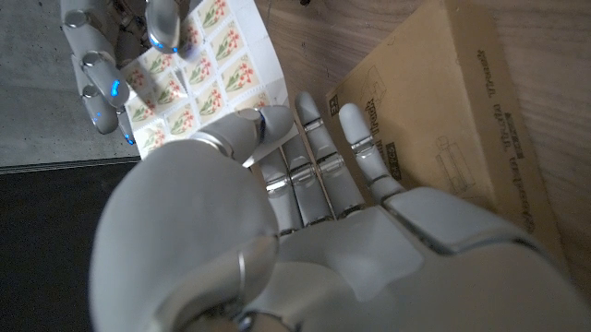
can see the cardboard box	YES
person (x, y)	can't see any person
